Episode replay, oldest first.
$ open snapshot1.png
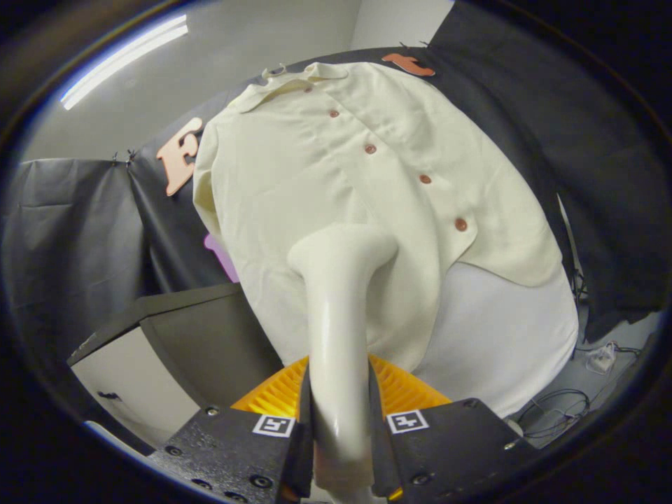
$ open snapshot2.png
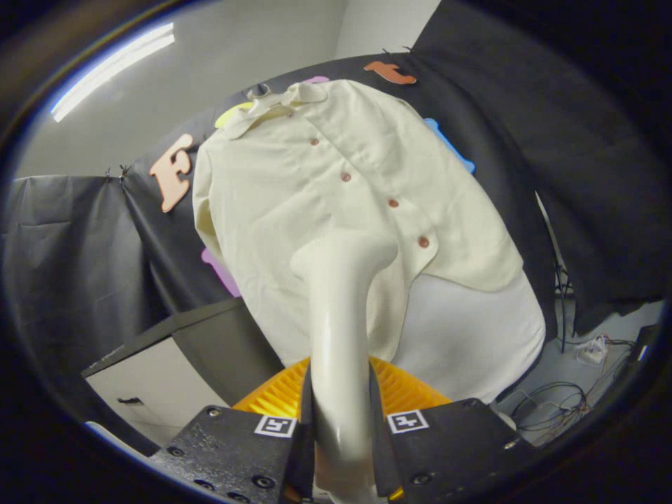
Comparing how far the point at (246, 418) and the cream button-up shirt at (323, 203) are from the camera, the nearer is the point at (246, 418).
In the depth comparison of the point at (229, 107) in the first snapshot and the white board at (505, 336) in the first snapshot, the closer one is the white board at (505, 336) in the first snapshot.
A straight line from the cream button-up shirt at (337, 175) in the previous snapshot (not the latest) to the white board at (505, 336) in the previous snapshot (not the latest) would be 0.298m long.
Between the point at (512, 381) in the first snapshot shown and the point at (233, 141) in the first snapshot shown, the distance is 0.556m.
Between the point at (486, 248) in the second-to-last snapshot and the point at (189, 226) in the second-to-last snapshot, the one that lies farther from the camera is the point at (189, 226) in the second-to-last snapshot.
